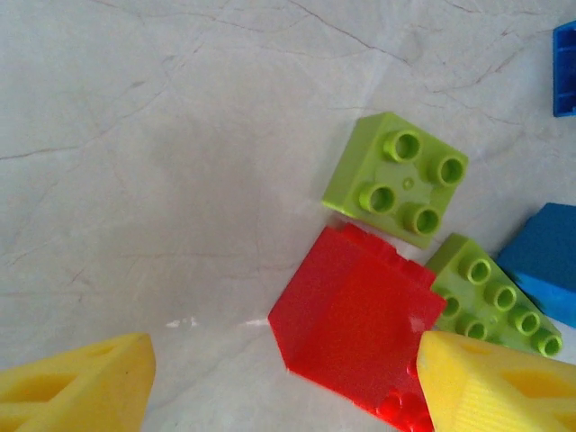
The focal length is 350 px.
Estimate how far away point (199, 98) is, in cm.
10.6
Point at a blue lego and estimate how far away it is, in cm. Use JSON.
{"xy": [538, 260], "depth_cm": 12.0}
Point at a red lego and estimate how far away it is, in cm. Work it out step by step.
Pixel: (351, 317)
Edges: (339, 393), (410, 261)
Size in the image = √((410 − 339)² + (393 − 261)²) = 150 px
Actual size ≈ 4.3 cm
Distance = focal length × actual size / size in the image = 350 × 4.3 / 150 = 10.0 cm
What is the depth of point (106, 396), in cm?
7.0
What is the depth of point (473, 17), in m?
0.119
